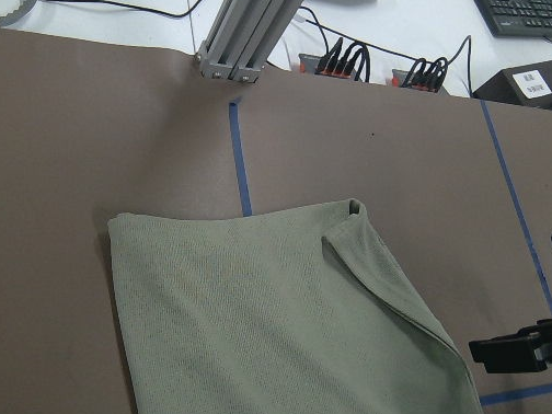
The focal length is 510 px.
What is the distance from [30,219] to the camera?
42.1 centimetres

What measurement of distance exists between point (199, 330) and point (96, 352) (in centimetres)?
8.8

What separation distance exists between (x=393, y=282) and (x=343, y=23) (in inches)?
19.67

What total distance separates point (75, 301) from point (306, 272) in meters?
0.222

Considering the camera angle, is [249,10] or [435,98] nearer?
[249,10]

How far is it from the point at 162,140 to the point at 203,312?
6.99 inches

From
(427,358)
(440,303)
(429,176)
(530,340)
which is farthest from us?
(429,176)

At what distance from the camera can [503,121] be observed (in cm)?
76.6

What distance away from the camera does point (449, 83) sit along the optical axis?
919 mm

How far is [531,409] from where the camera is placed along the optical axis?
564mm

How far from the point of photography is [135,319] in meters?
0.421

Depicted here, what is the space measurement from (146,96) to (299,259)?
0.228 metres

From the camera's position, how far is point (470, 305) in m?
0.590

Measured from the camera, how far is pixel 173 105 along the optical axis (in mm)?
531

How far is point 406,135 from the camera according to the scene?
0.665 m

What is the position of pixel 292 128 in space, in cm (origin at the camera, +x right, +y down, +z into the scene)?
(1.9, -8.9, 58.8)

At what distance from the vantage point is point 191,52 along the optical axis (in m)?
0.709

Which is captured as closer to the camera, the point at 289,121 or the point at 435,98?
the point at 289,121

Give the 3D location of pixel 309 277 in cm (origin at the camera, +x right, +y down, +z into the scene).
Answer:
(3.4, 7.1, 51.3)

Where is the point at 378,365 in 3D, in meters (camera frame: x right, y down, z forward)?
(0.101, 0.156, 0.499)

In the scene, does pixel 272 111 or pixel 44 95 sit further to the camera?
pixel 272 111

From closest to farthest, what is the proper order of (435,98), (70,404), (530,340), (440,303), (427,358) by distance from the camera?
(70,404)
(530,340)
(427,358)
(440,303)
(435,98)

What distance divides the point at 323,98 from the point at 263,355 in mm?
325
